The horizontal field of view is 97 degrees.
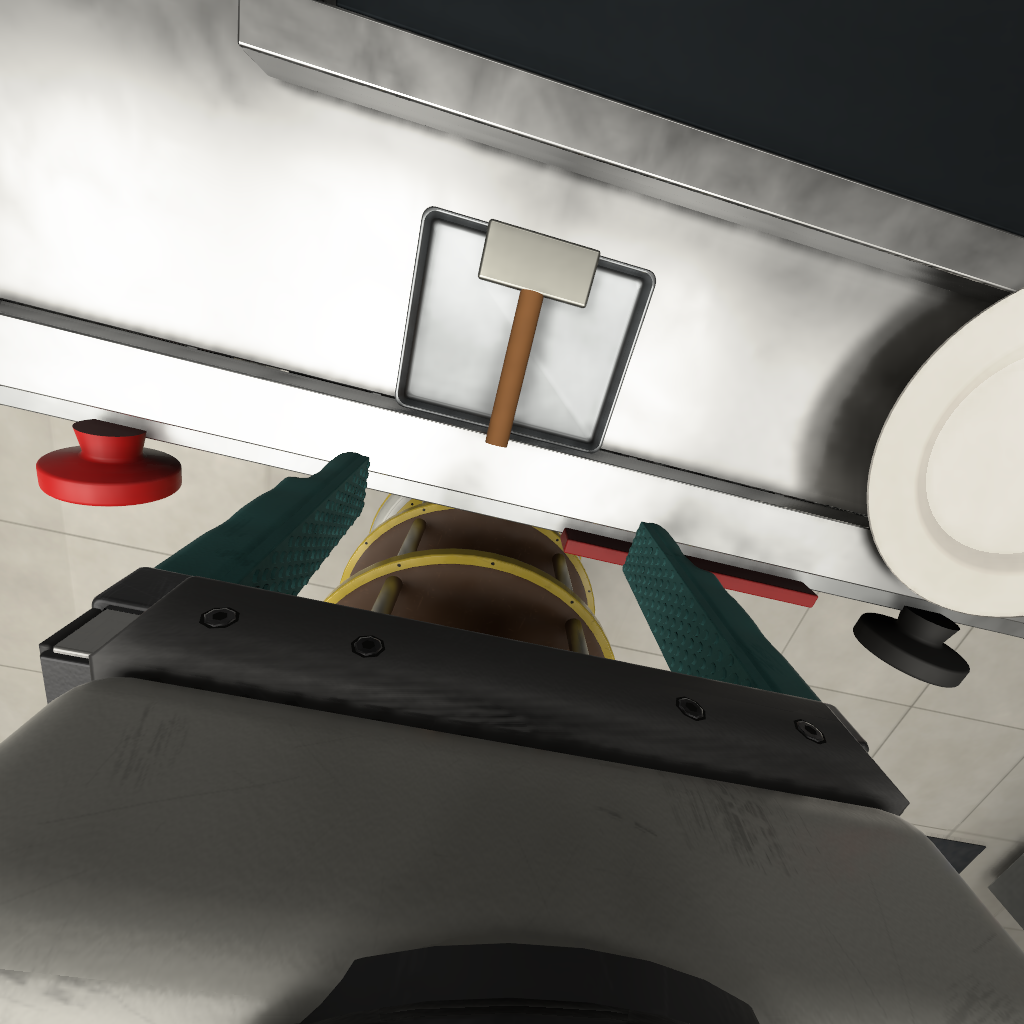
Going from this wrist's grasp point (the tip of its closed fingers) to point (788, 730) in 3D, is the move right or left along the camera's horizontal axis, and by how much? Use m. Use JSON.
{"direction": "right", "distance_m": 0.048}

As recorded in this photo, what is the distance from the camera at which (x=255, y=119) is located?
289mm

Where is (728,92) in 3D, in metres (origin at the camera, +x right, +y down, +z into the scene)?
(0.134, -0.259, 0.280)

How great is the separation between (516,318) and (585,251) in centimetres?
6.1

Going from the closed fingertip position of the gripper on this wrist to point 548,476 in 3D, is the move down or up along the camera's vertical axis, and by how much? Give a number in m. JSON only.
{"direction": "up", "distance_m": 0.028}

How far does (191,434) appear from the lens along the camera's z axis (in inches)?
14.80

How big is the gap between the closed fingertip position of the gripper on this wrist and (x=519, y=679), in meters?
0.12

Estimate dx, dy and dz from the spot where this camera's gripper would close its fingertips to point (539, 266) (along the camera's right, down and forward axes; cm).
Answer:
(2.2, -16.2, 11.0)

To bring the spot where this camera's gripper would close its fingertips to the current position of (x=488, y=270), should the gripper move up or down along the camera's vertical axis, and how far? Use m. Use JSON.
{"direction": "up", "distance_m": 0.159}

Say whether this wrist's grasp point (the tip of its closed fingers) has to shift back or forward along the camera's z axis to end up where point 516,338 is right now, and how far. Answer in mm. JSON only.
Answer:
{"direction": "forward", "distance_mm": 114}

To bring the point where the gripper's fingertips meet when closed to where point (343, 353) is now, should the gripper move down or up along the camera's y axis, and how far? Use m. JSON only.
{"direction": "up", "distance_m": 0.122}

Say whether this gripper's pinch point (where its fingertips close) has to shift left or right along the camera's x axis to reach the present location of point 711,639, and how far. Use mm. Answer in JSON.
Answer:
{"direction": "right", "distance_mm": 56}

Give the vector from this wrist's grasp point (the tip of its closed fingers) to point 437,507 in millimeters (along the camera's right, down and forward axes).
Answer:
(-147, -11, 732)

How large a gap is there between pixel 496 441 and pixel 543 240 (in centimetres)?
13.1

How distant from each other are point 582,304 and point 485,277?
2.61 inches

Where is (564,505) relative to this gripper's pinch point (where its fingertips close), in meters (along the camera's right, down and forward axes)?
(0.044, -0.007, 0.164)

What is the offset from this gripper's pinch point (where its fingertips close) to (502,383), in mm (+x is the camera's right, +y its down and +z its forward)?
(-3, -89, 122)

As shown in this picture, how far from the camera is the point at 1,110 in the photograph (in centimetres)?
28.6

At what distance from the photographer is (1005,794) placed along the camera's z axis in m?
1.92

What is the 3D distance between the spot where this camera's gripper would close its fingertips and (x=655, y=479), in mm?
194
